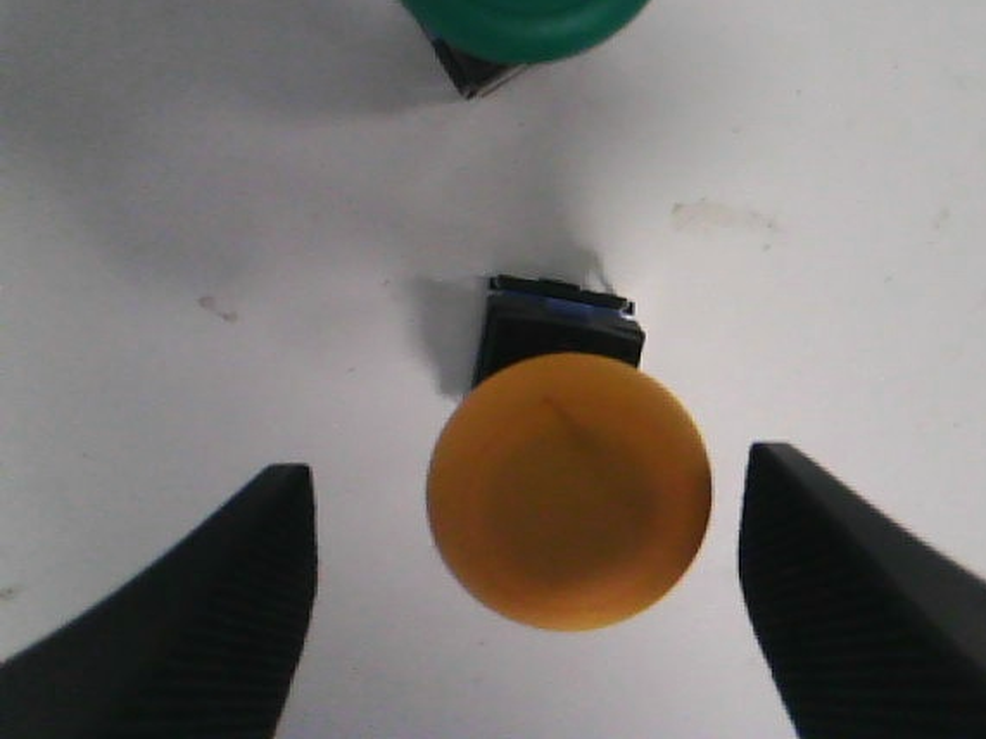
Compute the depth of the yellow button in camera coordinates. Report lengths in centimeters. Roughly is fine. Digits only. 11
Give your best guess for how wide the yellow button is. Report lengths in centimeters. Roughly is fine. Digits only. 4
